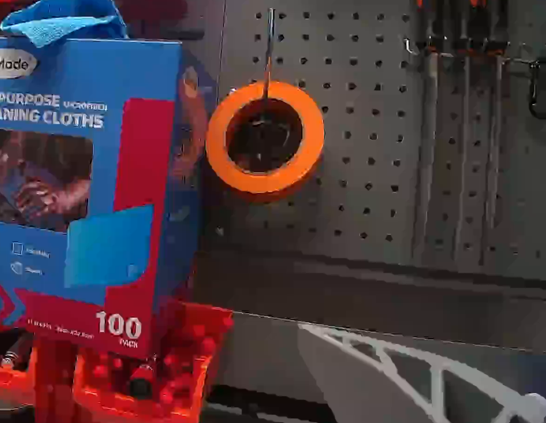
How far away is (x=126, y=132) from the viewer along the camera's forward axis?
1.021ft

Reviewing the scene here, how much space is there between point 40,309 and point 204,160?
208 millimetres

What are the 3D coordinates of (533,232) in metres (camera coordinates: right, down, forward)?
(0.263, 0.021, 0.487)

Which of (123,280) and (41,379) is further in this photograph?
(41,379)

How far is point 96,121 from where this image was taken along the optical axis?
310 mm

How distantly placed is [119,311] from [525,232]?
0.40 m

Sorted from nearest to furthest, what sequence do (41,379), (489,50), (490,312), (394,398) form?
1. (394,398)
2. (41,379)
3. (489,50)
4. (490,312)

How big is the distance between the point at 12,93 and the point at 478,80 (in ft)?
1.43

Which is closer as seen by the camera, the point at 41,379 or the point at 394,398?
the point at 394,398

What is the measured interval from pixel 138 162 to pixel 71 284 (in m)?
0.11

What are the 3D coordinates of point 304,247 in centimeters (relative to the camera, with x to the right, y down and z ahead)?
(3.6, 3.8, 50.2)

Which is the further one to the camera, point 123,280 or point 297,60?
point 297,60

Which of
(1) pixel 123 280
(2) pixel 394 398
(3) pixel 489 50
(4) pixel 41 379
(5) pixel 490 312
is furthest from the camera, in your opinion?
(5) pixel 490 312

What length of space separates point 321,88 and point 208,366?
1.009 ft

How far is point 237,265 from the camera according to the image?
53.4cm

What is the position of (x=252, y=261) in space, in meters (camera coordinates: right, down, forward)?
(-0.019, 0.055, 0.512)

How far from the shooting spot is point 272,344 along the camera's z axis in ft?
1.56

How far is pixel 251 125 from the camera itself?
475mm

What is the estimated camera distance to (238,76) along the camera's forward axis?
499 millimetres

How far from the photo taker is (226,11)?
0.50 meters

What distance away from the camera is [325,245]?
0.50 metres

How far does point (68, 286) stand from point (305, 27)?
0.36m

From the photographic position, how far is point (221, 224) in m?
0.51
